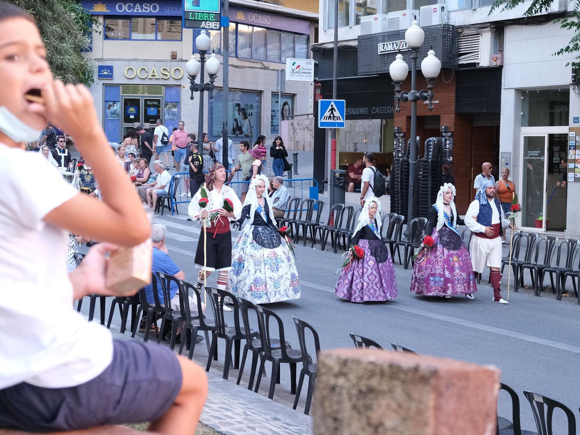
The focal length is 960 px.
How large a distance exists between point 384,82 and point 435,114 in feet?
8.09

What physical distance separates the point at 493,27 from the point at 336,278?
33.8ft

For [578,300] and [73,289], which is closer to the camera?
[73,289]

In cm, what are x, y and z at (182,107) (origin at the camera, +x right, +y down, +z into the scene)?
(-481, -494, 4331)

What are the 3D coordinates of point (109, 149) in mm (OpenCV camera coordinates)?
(-424, -161, 2267)

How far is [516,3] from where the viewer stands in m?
14.7

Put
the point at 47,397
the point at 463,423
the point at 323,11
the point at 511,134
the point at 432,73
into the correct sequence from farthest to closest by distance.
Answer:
the point at 323,11 > the point at 511,134 > the point at 432,73 > the point at 47,397 > the point at 463,423

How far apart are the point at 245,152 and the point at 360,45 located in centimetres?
482

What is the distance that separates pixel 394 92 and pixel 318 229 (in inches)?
187

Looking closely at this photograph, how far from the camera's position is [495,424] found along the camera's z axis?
218 centimetres

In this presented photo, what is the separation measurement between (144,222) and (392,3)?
25281mm

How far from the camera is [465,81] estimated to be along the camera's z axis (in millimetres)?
24471

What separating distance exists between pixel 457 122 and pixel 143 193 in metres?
8.46

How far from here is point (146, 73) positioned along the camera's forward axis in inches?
1721

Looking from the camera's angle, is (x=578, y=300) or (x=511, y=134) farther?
(x=511, y=134)

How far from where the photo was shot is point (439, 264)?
13.9 meters

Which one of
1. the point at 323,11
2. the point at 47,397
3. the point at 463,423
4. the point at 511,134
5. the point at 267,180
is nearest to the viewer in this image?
the point at 463,423

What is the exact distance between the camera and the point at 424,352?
1032cm

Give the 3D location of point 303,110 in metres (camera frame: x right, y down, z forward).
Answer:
(0.70, -5.42, 49.05)

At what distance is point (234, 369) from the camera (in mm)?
9523

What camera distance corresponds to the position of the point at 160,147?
35364 millimetres

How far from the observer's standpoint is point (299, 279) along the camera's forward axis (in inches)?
601

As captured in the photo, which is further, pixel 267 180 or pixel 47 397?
pixel 267 180
